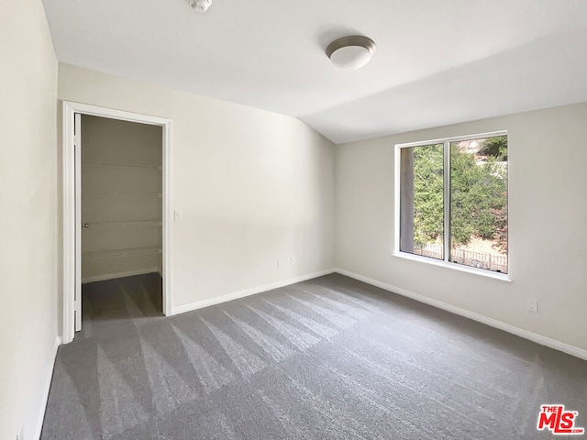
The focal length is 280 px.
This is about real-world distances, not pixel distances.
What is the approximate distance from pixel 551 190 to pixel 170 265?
386 cm

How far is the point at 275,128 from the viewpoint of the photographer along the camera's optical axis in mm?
3920

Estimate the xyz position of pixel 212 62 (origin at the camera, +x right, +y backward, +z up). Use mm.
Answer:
(-704, -2430, 1365)

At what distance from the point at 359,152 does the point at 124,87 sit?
10.4 ft

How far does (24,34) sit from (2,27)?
15.7 inches

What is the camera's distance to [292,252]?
4.28 meters

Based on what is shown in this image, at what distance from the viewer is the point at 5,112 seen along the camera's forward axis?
3.63ft

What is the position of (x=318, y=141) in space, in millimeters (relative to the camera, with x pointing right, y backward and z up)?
(408, -4531, 1269)

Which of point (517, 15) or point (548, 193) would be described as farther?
point (548, 193)

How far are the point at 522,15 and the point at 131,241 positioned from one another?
5382mm

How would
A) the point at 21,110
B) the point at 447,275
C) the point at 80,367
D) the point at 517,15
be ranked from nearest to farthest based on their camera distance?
the point at 21,110 < the point at 517,15 < the point at 80,367 < the point at 447,275

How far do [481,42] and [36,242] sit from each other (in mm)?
3177

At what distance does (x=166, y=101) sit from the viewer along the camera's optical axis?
9.82ft

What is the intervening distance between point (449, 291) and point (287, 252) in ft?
7.14

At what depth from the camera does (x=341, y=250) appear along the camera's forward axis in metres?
4.84

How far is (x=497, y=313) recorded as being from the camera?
9.71 ft

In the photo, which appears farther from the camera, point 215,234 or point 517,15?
point 215,234

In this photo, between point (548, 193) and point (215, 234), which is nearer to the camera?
point (548, 193)

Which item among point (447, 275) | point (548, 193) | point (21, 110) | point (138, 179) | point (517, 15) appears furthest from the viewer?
point (138, 179)

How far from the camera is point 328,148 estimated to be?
4711mm

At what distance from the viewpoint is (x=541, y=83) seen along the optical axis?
231 cm

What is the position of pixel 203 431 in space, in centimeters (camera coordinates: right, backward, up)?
(-53, -164, -124)

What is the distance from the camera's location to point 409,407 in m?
1.84
